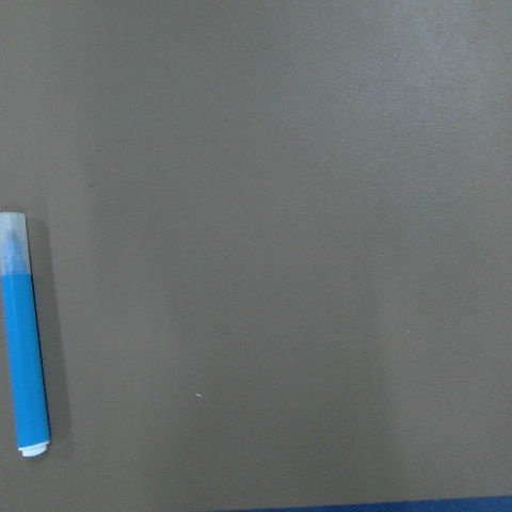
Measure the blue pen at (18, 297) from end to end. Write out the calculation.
Physical size ≈ 13.3 cm
Edges: (10, 212), (35, 455)
Size in the image = √((35 − 10)² + (455 − 212)²) = 244 px
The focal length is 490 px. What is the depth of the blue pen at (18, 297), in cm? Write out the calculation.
Distance from the camera = focal length × physical size ÷ size in the image = 490 × 13.3 ÷ 244 = 26.7 cm
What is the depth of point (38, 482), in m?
0.270
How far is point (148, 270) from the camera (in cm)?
27.4
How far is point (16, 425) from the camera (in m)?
0.263
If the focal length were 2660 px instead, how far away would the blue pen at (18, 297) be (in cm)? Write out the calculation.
Distance from the camera = focal length × physical size ÷ size in the image = 2660 × 13.3 ÷ 244 = 145.0 cm
